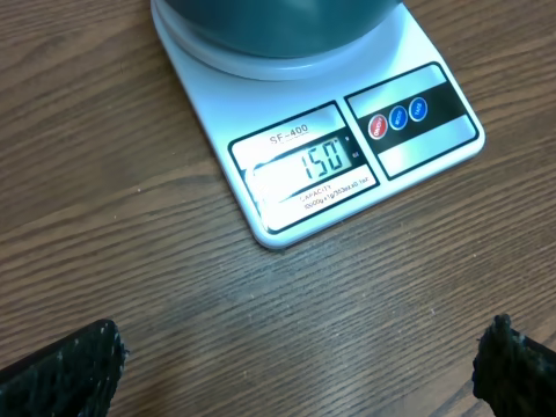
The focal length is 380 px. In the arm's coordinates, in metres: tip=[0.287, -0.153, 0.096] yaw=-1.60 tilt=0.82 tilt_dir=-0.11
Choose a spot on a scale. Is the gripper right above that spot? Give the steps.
Scale: pixel (337, 125)
Where the gripper would land: (286, 345)
Gap right in the picture ~ 0.024 m
Gap up in the picture ~ 0.118 m
Picture right, in the arm's axes = (cos(yaw), sin(yaw)) = (cos(-1.60), sin(-1.60)) = (-0.029, -1.000)
Picture up, in the arm's axes = (-sin(yaw), cos(yaw)) = (1.000, -0.029)
Move = gap right * picture right + gap up * picture up = 0.024 * (-0.029, -1.000) + 0.118 * (1.000, -0.029) = (0.117, -0.027) m
Target = tip + move = (0.287, -0.153) + (0.117, -0.027) = (0.404, -0.180) m
Length of the move = sqrt(0.117**2 + (-0.027)**2) = 0.120 m
Lined up (within 0.02 m)? 0.120 >= 0.02, so no
